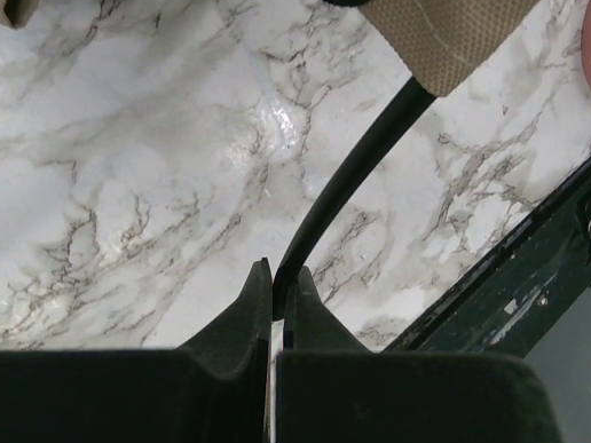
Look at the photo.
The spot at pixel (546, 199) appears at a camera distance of 418 millimeters.
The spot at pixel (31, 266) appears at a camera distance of 230 millimeters.
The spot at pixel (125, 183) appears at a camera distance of 241 millimeters.
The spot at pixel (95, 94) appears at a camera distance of 223 millimeters.
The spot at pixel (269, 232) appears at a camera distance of 289 millimeters.
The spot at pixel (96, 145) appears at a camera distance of 230 millimeters.
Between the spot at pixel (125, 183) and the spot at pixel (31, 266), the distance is 62 millimeters.
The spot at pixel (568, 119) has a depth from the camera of 403 millimeters.
